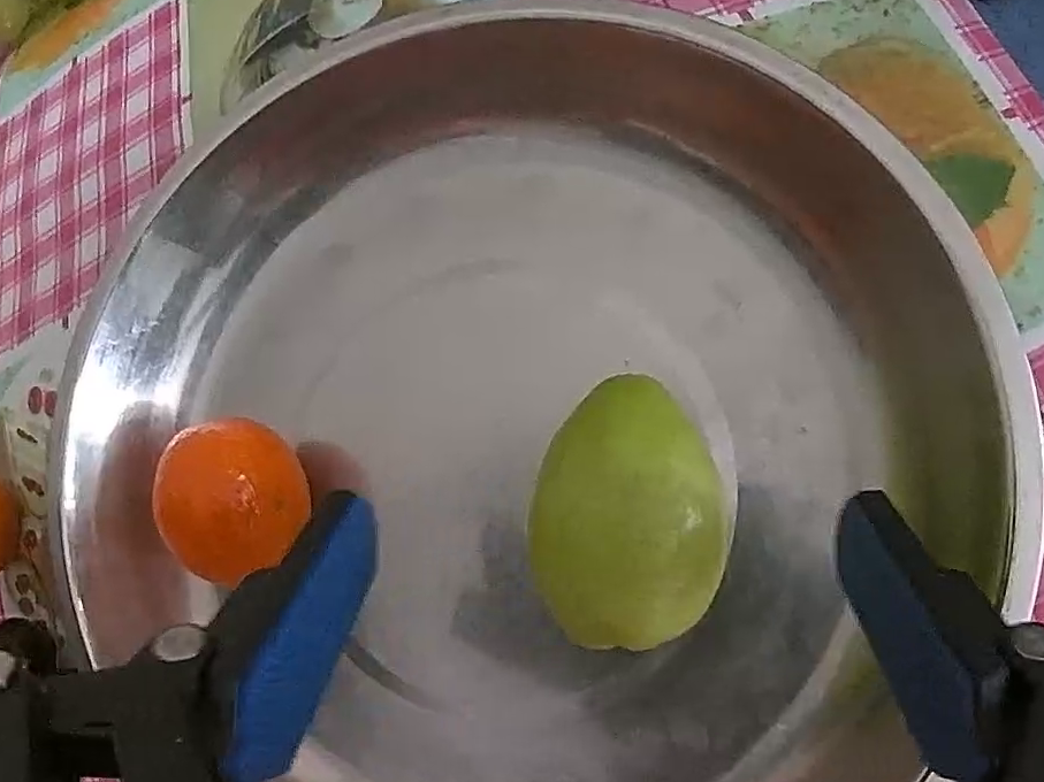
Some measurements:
Operator: In this image, is the green fruit at <626, 521> narrower than 7 centimeters? (Y/N)
Robot: Y
Operator: How far back from the lens is the metal bowl? I need it in centimeters. Leave out the unit.
Robot: 18.3
Operator: Compute the depth of the green fruit at <626, 521> in camera coordinates. I need it in centimeters. Leave out the unit.
Robot: 12.3
